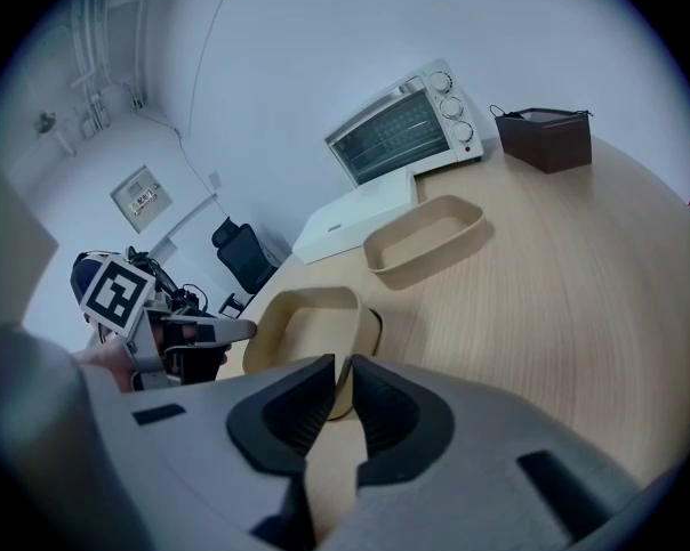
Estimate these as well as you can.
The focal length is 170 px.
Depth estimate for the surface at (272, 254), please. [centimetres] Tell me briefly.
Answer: Along the camera's viewing axis, the surface at (272, 254) is 195.8 centimetres out.
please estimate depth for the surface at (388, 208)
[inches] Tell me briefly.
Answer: From the viewpoint of this photo, the surface at (388, 208) is 11.5 inches away.
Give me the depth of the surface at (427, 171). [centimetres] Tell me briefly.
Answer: The surface at (427, 171) has a depth from the camera of 46.4 centimetres.
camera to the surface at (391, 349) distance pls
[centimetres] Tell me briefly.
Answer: Along the camera's viewing axis, the surface at (391, 349) is 17.6 centimetres out.
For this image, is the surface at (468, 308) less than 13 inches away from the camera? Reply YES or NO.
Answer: YES
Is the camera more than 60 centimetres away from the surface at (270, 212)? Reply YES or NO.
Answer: YES
